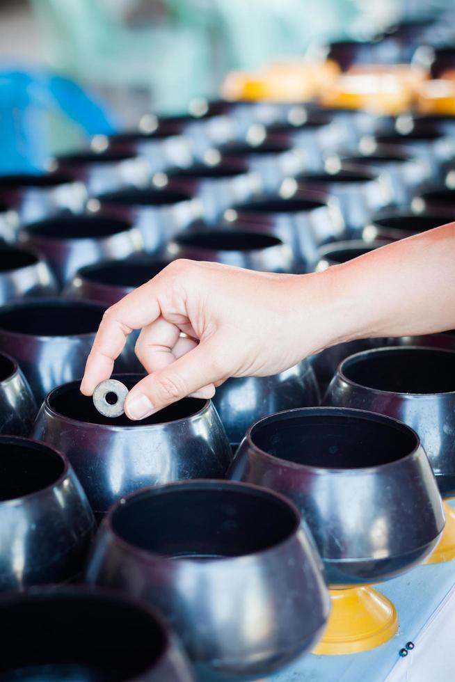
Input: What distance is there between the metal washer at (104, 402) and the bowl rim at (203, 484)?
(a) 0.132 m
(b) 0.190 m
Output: a
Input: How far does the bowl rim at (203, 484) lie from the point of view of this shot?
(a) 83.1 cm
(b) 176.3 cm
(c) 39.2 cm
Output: a
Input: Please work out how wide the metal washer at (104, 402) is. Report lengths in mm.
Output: 23 mm
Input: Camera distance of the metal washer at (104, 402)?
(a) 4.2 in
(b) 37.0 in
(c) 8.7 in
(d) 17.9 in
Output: b
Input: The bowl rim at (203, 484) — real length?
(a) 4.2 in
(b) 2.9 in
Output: a
